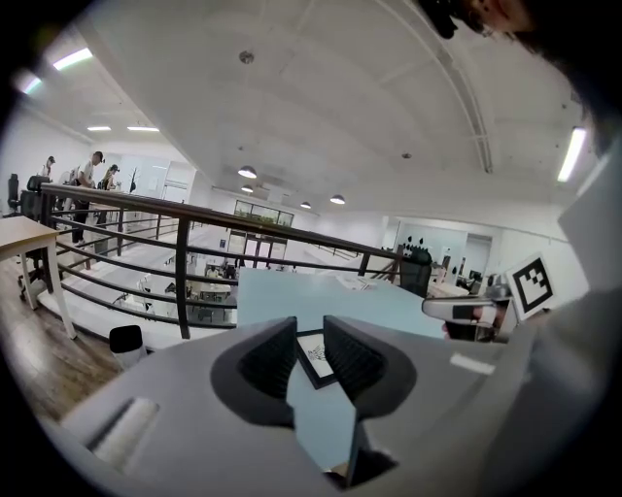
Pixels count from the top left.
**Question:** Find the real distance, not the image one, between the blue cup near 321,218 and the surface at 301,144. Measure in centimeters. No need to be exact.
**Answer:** This image doesn't seem to have a blue cup in it.

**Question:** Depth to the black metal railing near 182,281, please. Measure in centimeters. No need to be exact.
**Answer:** Close to 69 cm.

